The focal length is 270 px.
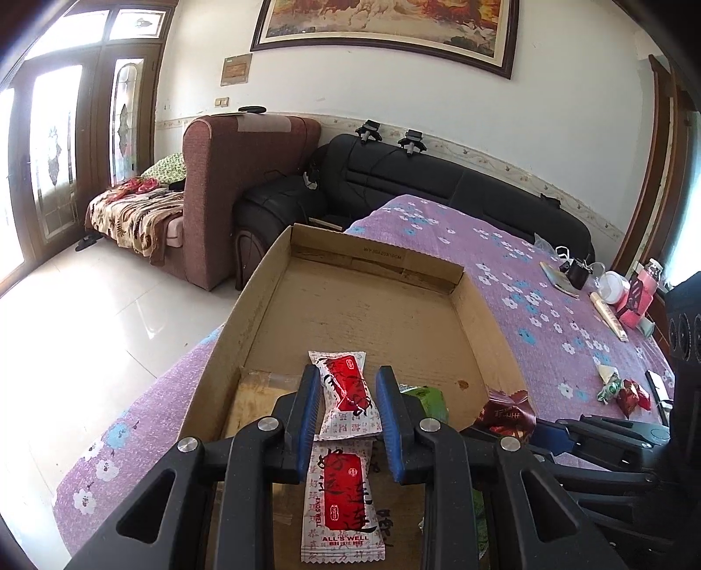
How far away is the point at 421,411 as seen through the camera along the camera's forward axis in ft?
0.283

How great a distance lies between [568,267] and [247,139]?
1.322 m

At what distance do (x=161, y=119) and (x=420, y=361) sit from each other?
3.346m

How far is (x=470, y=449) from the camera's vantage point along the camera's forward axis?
0.068 metres

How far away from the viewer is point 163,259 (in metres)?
1.277

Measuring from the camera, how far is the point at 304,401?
9.0cm

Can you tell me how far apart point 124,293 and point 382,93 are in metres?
2.027

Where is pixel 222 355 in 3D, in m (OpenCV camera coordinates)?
(-0.069, 0.030, 0.137)

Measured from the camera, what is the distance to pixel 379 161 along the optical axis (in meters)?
1.371

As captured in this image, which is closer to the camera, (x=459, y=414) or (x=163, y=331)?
(x=459, y=414)

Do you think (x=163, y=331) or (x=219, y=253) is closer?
(x=163, y=331)

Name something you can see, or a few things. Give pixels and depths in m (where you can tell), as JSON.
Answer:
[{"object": "purple flowered cloth", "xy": [517, 281], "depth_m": 0.396}, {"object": "red-and-white snack packet", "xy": [344, 386], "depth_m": 0.147}, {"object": "pink carton", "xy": [640, 294]}, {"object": "shallow cardboard box", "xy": [259, 290], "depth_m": 0.196}, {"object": "white jar", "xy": [614, 285]}]

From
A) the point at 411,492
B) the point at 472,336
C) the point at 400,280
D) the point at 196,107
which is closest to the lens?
the point at 411,492

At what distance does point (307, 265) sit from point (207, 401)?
18.4 cm

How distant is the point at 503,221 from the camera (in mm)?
1275

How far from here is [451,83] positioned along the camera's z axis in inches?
45.89

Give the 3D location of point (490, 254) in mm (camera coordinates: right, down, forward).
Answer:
(281, -93, 463)

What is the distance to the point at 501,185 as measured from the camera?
1271 mm
